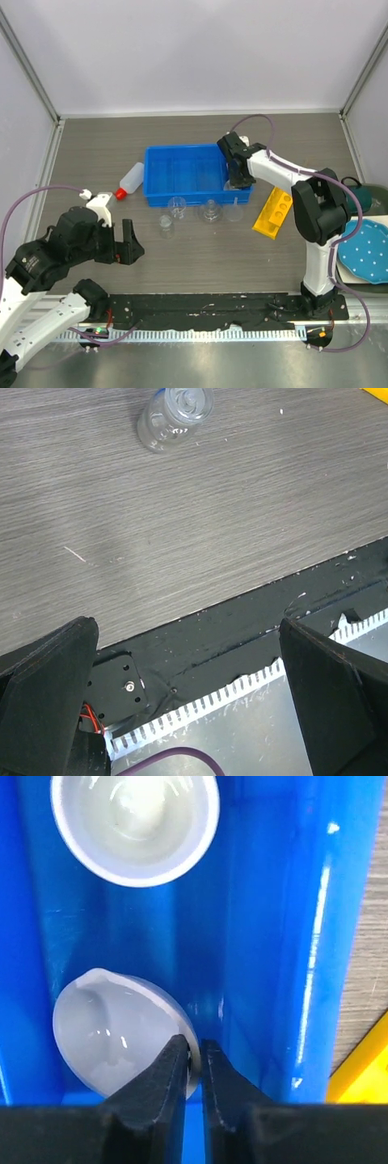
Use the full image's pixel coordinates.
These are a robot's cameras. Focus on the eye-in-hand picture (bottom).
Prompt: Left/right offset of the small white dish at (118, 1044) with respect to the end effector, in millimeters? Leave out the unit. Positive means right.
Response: -31

